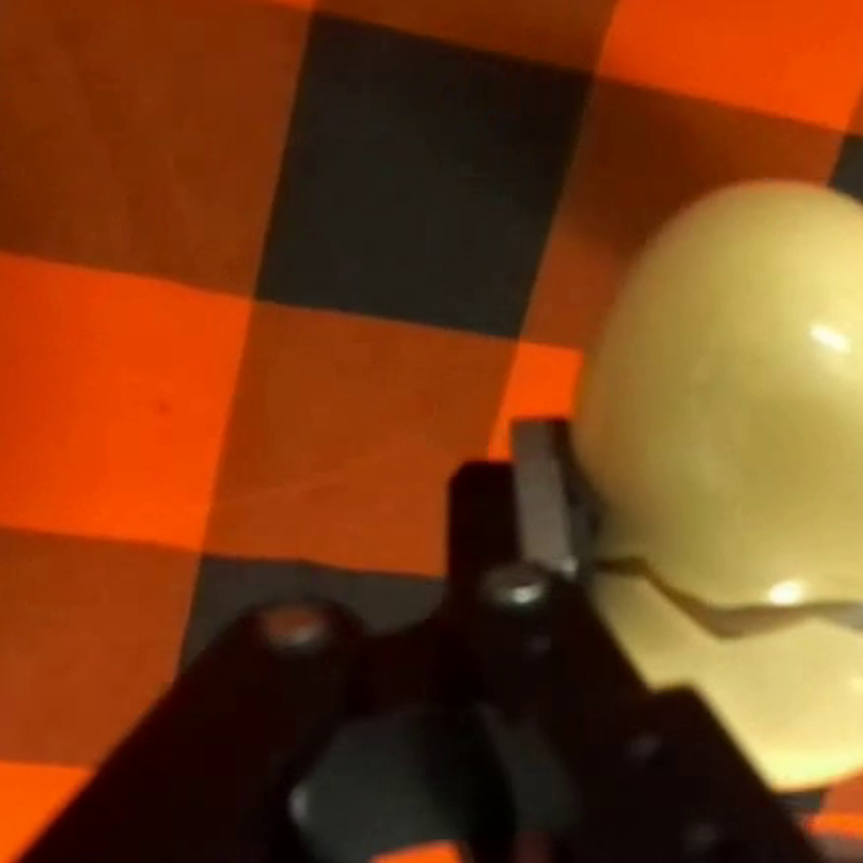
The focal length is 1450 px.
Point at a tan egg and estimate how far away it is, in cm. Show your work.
Position in the image: (785, 379)
Opposite edges: (747, 184), (832, 785)
Size in pixels = √((832 − 747)² + (785 − 184)²) = 607 px
True size ≈ 6.6 cm
Distance from the camera = focal length × true size / size in pixels = 1450 × 6.6 / 607 = 15.8 cm
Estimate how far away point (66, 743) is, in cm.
22.1
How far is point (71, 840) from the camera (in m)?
0.09
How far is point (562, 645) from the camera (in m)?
0.12
